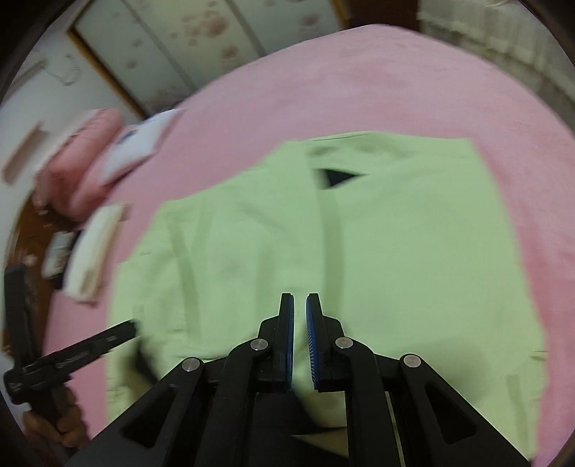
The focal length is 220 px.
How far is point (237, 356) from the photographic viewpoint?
0.245 feet

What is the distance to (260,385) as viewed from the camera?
0.222ft

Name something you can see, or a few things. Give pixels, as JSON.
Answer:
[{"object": "green garment", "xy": [413, 251]}]

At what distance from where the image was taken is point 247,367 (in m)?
0.07
